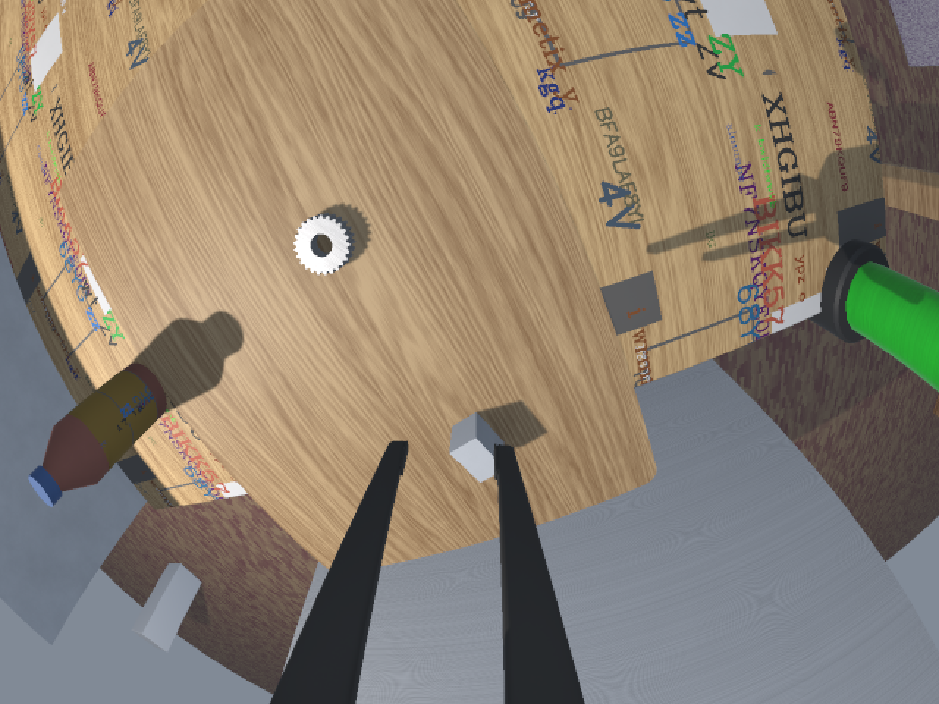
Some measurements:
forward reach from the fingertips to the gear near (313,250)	5 inches
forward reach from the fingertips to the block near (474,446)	3 inches
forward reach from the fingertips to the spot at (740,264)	5 inches
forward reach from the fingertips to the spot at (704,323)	5 inches
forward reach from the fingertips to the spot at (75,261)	5 inches
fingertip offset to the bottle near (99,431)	11 inches left; 2 inches down; 1 inch forward
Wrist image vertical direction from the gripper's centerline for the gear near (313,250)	up
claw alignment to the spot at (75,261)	15 inches left; 3 inches up
